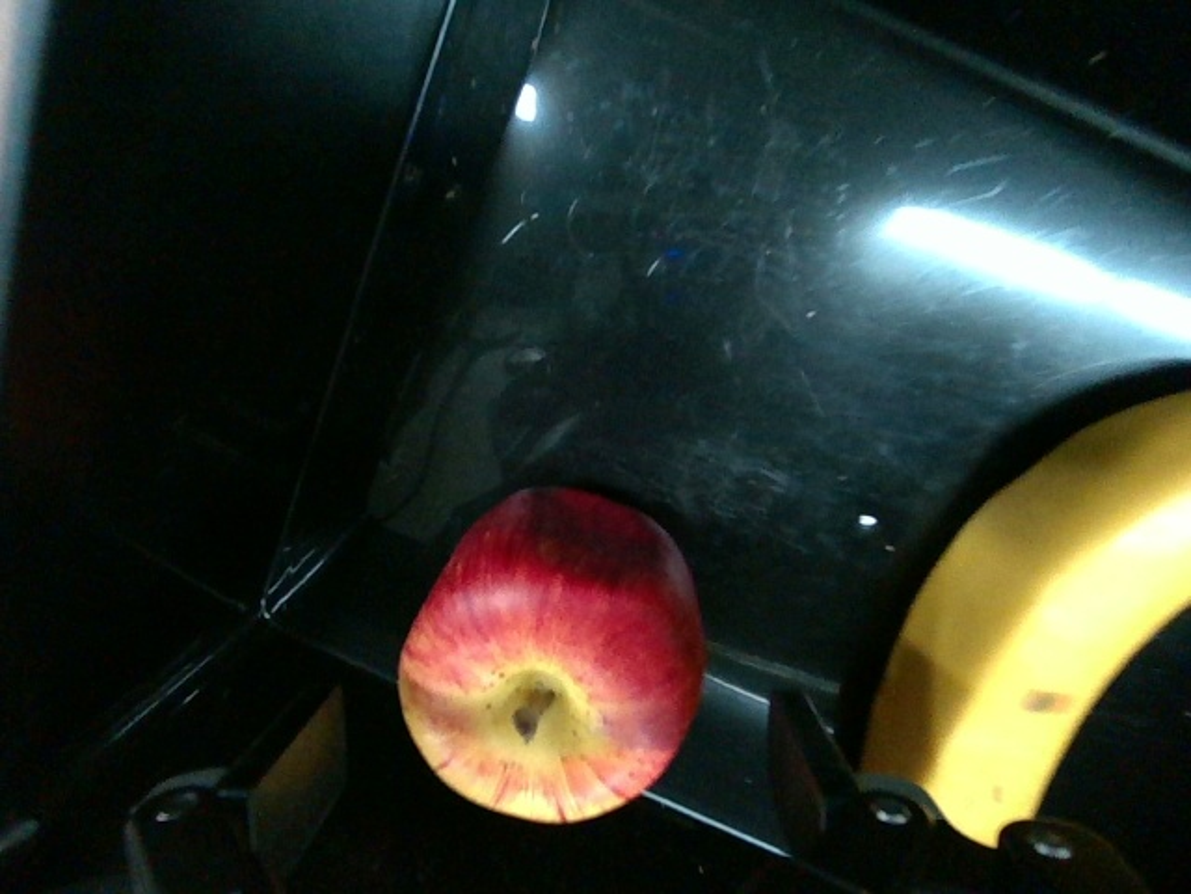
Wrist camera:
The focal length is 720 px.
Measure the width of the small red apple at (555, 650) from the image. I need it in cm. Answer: 6.1 cm
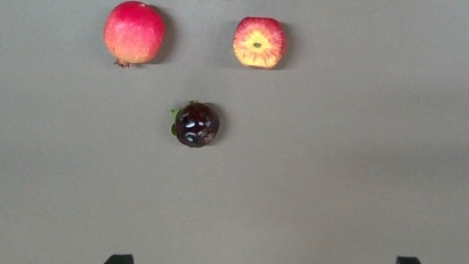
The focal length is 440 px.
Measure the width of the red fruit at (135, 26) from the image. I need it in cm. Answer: 7.0 cm
